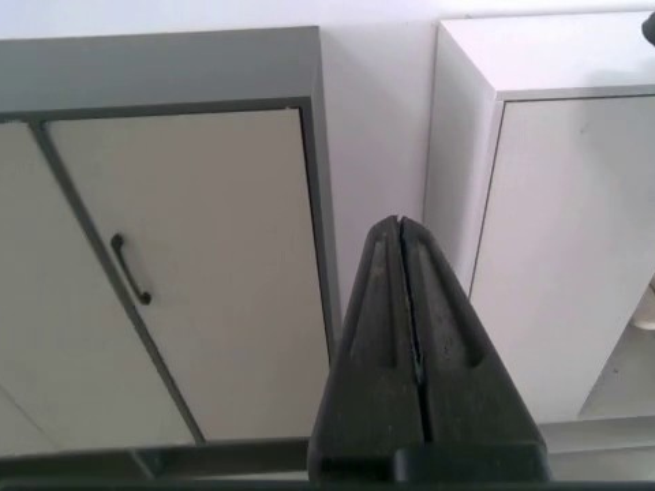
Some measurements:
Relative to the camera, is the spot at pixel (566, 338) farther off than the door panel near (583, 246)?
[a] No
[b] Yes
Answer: b
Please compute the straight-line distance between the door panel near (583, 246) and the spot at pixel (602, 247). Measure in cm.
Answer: 2.4 cm
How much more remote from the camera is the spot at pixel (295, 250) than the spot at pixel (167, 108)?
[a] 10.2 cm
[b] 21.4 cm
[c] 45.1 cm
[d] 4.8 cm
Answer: a
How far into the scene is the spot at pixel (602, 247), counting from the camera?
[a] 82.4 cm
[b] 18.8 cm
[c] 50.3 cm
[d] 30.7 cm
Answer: c
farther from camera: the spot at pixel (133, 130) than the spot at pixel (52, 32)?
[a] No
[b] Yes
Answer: a
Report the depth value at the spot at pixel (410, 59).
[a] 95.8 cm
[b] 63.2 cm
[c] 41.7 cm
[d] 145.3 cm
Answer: b
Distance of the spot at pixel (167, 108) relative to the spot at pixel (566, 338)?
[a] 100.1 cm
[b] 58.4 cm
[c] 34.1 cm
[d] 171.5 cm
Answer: b
